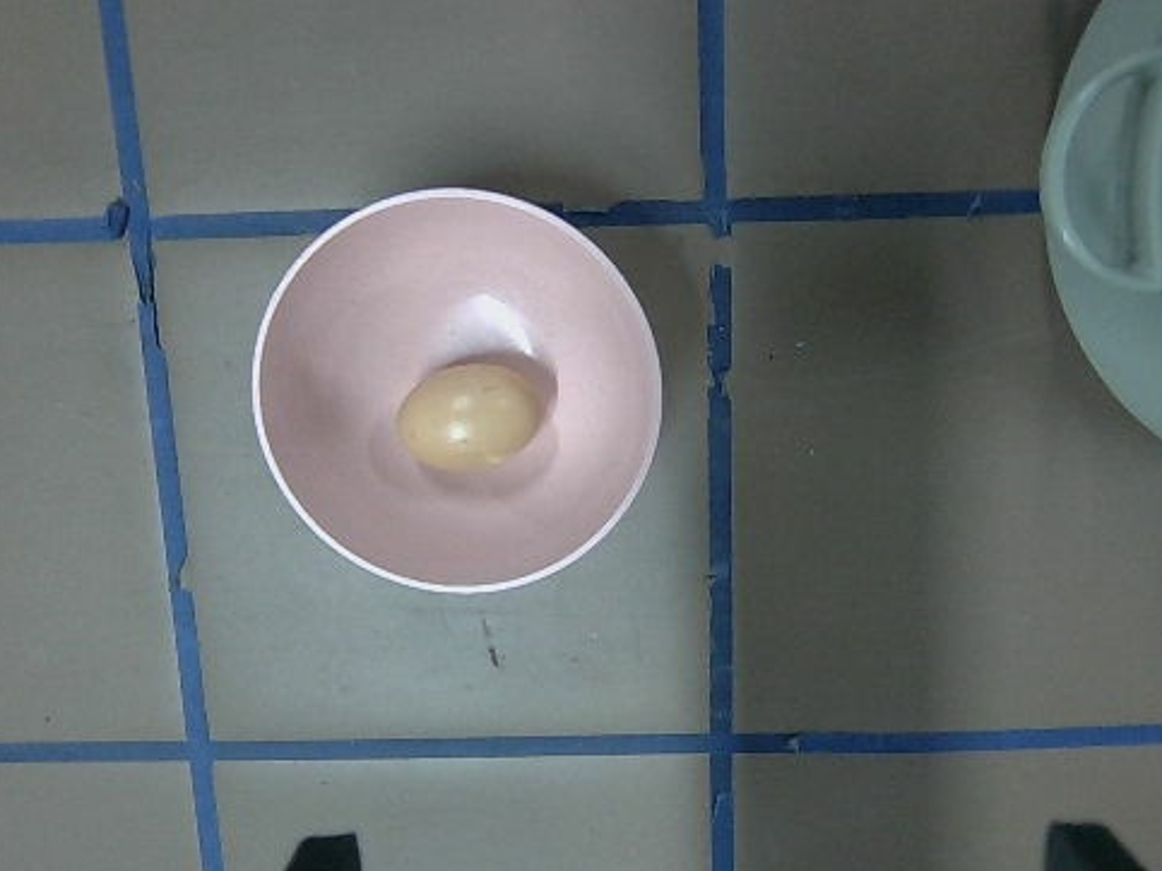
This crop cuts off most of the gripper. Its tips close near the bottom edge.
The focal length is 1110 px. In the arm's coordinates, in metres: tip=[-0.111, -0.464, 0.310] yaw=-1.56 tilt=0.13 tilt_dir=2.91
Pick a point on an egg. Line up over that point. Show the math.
Egg: pixel (470, 415)
Spot straight below the gripper: (660, 422)
Gap right in the image ≈ -0.074 m
Gap up in the image ≈ 0.011 m
Image right, in the arm's axes = (cos(yaw), sin(yaw)) = (cos(-1.56), sin(-1.56)) = (0.011, -1.000)
Image up, in the arm's axes = (-sin(yaw), cos(yaw)) = (1.000, 0.011)
Move = gap right · image right + gap up · image up = -0.074 · (0.011, -1.000) + 0.011 · (1.000, 0.011) = (0.010, 0.074) m
New position = tip + move = (-0.111, -0.464) + (0.010, 0.074) = (-0.101, -0.390) m
Distance to move = √(0.010² + 0.074²) = 0.075 m
Lined up to begin with (within 0.02 m)? 0.075 ≥ 0.02, so no
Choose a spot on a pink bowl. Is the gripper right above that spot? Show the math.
Pink bowl: pixel (439, 277)
Spot straight below the gripper: (660, 422)
Gap right in the image ≈ -0.088 m
Gap up in the image ≈ 0.062 m
Image right, in the arm's axes = (cos(yaw), sin(yaw)) = (cos(-1.56), sin(-1.56)) = (0.011, -1.000)
Image up, in the arm's axes = (-sin(yaw), cos(yaw)) = (1.000, 0.011)
Move = gap right · image right + gap up · image up = -0.088 · (0.011, -1.000) + 0.062 · (1.000, 0.011) = (0.061, 0.089) m
New position = tip + move = (-0.111, -0.464) + (0.061, 0.089) = (-0.050, -0.375) m
Distance to move = √(0.061² + 0.089²) = 0.108 m
Lined up (within 0.02 m)? 0.108 ≥ 0.02, so no
